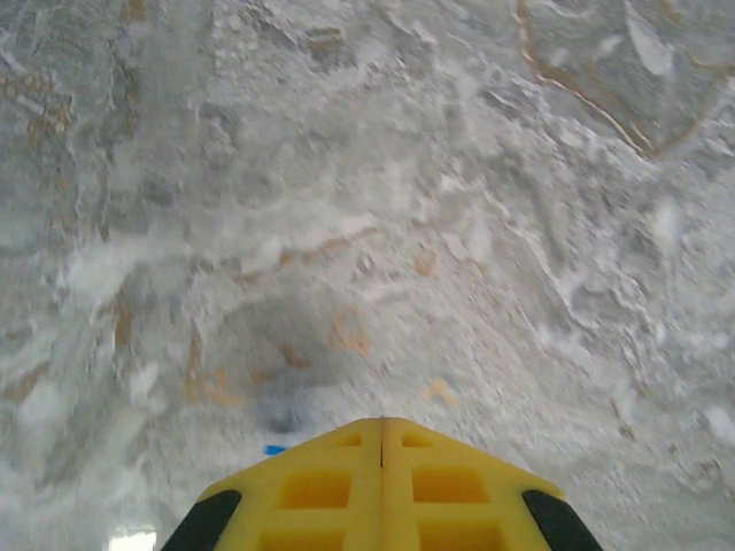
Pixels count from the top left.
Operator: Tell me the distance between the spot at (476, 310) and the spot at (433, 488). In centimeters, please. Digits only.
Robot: 9.6
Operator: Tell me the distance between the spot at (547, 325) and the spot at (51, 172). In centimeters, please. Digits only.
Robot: 16.7
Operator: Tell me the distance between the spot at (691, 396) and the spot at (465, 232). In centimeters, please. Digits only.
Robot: 14.6
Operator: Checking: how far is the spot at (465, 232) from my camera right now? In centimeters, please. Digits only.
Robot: 15.5
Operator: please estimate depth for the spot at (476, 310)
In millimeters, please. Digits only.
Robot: 161
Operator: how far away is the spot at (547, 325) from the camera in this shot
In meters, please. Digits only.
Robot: 0.173
